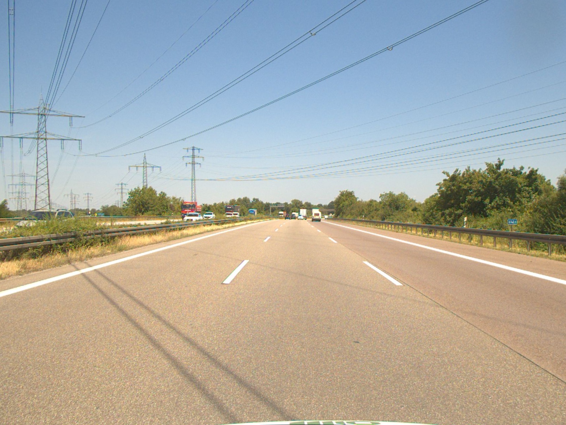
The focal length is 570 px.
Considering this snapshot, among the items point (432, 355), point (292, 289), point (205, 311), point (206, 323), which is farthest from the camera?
point (292, 289)

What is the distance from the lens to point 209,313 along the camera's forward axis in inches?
346

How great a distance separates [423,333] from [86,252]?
1487 cm

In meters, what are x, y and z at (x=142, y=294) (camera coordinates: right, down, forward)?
(-2.64, 1.46, 10.84)

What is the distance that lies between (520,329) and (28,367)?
602 centimetres

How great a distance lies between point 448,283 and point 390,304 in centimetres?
343

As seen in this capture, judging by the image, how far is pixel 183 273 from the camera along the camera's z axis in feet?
47.3

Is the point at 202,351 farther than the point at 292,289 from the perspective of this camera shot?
No

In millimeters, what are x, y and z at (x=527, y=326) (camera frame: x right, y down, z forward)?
(3396, 1505, 7828)

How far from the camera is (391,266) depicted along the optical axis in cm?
1685

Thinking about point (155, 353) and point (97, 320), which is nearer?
point (155, 353)

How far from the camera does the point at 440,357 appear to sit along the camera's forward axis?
6.16 m

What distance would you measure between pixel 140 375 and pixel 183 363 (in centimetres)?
49

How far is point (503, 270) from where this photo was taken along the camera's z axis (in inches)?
616

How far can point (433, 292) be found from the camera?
1113 cm

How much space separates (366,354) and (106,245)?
1939 cm

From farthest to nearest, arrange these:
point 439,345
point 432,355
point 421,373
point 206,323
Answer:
point 206,323, point 439,345, point 432,355, point 421,373

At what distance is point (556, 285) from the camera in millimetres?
12347

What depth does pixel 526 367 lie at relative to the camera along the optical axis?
577 cm

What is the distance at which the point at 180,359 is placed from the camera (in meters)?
6.16

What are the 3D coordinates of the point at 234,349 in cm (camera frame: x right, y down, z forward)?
(-55, 148, 651)

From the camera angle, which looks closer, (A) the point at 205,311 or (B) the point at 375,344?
(B) the point at 375,344

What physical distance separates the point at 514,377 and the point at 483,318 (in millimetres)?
3215
